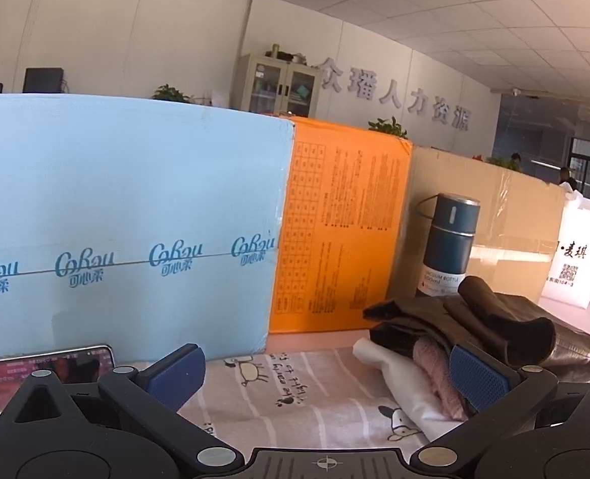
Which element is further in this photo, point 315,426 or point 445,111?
point 445,111

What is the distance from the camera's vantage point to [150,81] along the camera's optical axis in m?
3.393

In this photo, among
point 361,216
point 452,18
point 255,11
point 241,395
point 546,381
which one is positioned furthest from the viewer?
point 255,11

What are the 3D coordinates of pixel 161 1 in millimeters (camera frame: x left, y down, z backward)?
(1424, -2454, -3156)

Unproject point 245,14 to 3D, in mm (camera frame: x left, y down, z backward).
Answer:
(587, -2464, -3586)

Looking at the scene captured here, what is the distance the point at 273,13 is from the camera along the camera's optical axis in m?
3.658

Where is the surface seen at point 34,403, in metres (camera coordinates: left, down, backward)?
(0.069, 0.041, -0.074)

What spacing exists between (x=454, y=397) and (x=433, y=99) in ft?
17.802

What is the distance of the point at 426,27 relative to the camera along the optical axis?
3.629 meters

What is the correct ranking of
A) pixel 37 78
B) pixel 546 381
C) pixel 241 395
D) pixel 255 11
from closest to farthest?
pixel 546 381 → pixel 241 395 → pixel 37 78 → pixel 255 11

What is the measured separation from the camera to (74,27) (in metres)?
2.818

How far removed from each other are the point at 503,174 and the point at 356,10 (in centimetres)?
393.3

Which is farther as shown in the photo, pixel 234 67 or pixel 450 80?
pixel 450 80

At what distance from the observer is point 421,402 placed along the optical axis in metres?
0.323

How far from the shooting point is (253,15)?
3.581 m

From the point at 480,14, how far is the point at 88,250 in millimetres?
3940

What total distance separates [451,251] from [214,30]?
154.34 inches

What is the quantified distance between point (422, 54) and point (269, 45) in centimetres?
227.6

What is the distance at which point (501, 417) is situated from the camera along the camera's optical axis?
66 mm

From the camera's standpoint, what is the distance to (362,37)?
4.183m

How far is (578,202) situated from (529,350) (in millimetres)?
606

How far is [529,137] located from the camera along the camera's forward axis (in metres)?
5.634

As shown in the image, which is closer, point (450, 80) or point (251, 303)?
point (251, 303)
